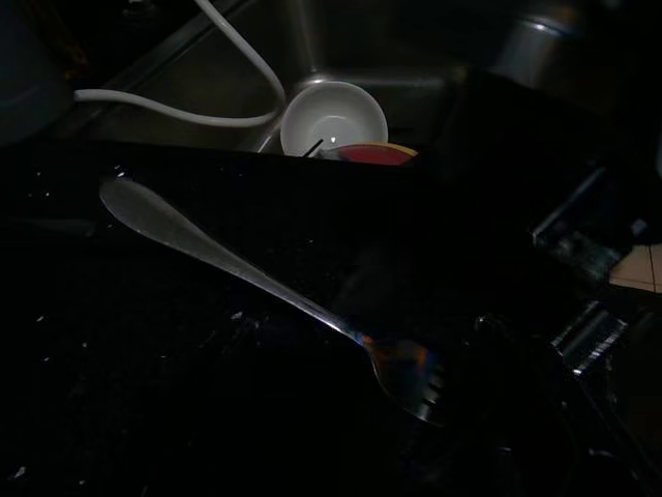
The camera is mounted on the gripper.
Point (282, 122): more than 34 cm from the lens or not? Answer yes or no.

yes

Camera-to-point (109, 377) range, in centimeters? Just the number.

17.3

Point (642, 361) from the white bowl seen at (334, 120), distance, in centimeters? Just the number.

54.1

How far do you reckon point (140, 358) is from point (501, 325), in centimeters? Just the number.

15.0

In terms of distance from the camera, by what margin does the white bowl seen at (334, 120) exceed point (642, 361), in centimeters? Just the number.

49.6

Could you estimate how far point (392, 156) is from the camera, in centimeters? Just the number.

51.9

Can you see whether point (501, 325) or point (362, 128) is farther from the camera?

point (362, 128)

For this image, determine the depth of point (140, 358). In centimeters, please. Just the number.

17.6

